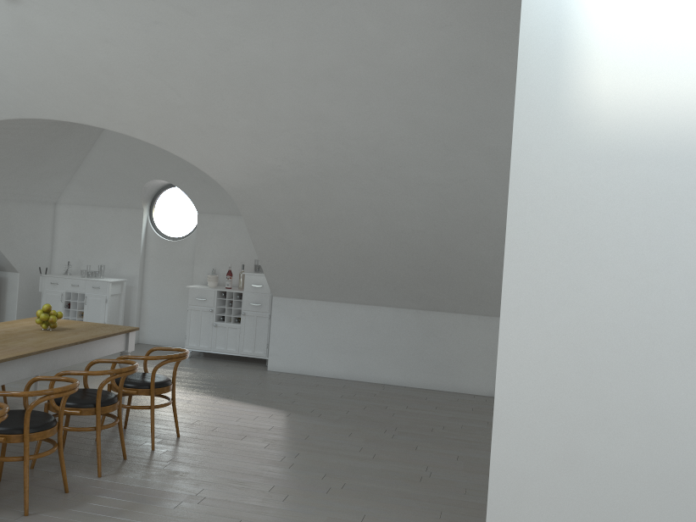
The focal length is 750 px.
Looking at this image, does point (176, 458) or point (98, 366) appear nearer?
point (176, 458)

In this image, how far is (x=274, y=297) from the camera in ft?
30.2

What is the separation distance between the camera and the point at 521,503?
3640 millimetres

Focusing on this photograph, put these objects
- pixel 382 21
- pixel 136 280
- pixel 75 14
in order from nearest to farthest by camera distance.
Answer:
pixel 382 21, pixel 75 14, pixel 136 280

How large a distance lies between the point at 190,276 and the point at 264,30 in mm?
5196

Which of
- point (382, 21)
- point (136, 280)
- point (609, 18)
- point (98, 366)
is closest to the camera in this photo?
point (609, 18)

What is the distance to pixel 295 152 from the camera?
22.7 feet

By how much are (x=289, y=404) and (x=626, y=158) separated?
4859 mm

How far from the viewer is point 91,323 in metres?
6.61

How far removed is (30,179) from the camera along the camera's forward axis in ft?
31.2

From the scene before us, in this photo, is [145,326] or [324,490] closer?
[324,490]

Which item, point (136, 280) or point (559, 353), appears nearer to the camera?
point (559, 353)

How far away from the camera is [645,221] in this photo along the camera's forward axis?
3491mm

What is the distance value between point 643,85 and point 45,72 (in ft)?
17.2

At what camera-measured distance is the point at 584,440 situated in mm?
3573

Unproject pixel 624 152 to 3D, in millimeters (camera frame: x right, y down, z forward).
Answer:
(1282, -503, 3501)

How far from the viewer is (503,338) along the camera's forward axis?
143 inches

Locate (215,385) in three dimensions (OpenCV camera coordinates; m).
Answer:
(-1.44, 1.35, 8.20)

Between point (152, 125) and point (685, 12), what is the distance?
4.90 m

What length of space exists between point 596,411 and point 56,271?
8852 mm

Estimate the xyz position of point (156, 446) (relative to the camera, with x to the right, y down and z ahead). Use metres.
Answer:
(-1.49, 1.43, 5.86)

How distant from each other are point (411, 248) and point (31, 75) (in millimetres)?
4033

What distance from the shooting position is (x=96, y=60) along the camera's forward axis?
252 inches
